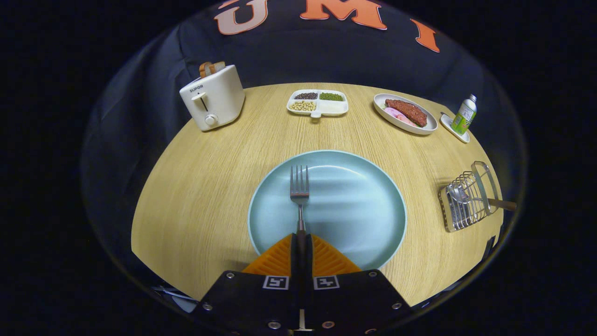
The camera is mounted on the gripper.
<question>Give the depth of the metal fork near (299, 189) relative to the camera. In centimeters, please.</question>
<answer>About 21.2 centimeters</answer>
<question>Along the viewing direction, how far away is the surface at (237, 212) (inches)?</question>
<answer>About 8.1 inches</answer>
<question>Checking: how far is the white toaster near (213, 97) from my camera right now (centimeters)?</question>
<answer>About 26.1 centimeters</answer>
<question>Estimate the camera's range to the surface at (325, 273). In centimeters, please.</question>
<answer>About 7.6 centimeters</answer>
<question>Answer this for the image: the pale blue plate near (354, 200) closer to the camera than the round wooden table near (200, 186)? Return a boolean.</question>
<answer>True</answer>
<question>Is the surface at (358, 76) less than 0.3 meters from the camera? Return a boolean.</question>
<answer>False</answer>
